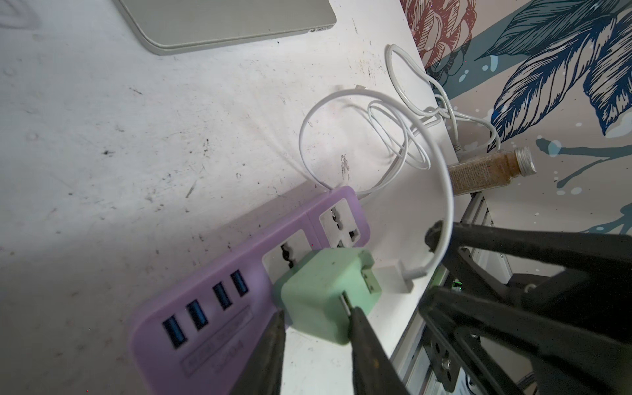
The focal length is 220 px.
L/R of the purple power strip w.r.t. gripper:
left
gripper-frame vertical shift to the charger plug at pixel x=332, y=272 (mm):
up by 9
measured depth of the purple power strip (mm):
94
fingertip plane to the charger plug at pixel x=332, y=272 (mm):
17
